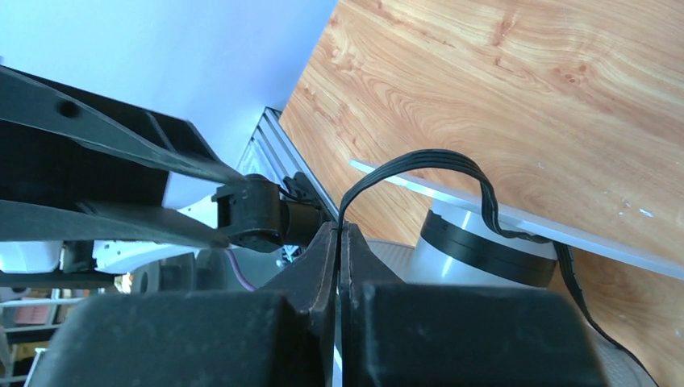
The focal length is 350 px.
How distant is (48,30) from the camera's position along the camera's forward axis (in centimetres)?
48.6

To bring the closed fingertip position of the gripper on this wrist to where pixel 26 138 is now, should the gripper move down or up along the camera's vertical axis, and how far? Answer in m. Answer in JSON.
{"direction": "up", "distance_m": 0.043}

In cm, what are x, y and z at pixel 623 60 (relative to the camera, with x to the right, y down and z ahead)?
(22.0, -10.1, 26.4)

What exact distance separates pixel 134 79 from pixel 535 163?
600mm

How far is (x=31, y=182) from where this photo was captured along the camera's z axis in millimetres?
164

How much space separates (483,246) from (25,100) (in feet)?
0.746

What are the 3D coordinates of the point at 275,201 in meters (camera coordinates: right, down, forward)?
(-0.078, 0.013, 0.427)

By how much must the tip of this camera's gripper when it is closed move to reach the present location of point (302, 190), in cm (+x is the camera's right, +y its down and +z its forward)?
(-4.9, -1.9, 39.1)

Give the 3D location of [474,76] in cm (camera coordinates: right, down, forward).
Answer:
(14.2, -12.0, 36.0)

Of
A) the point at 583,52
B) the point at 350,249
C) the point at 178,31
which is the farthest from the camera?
the point at 178,31

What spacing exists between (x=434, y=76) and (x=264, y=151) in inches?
15.04

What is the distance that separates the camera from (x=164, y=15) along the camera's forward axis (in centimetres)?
53.2

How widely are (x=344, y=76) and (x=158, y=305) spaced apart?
52.9 centimetres

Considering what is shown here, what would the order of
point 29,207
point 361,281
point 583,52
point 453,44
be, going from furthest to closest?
point 453,44
point 583,52
point 29,207
point 361,281

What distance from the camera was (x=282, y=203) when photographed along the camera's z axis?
45.8cm

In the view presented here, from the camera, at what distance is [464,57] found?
1.224ft

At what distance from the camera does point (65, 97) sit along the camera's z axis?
0.149 m

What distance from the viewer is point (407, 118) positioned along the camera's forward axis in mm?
421

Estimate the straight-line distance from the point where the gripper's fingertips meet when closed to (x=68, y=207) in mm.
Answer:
123

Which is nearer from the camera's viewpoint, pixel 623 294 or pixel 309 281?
pixel 309 281

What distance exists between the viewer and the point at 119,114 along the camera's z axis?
0.589 ft

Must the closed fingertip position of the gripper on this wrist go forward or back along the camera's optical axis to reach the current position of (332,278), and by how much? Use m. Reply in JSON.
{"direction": "back", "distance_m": 0.058}

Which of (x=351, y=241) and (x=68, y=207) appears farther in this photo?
(x=68, y=207)

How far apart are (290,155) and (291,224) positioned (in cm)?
18.8

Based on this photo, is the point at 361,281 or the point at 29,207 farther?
the point at 29,207

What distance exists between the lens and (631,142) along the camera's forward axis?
9.95 inches

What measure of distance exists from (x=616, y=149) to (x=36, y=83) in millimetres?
357
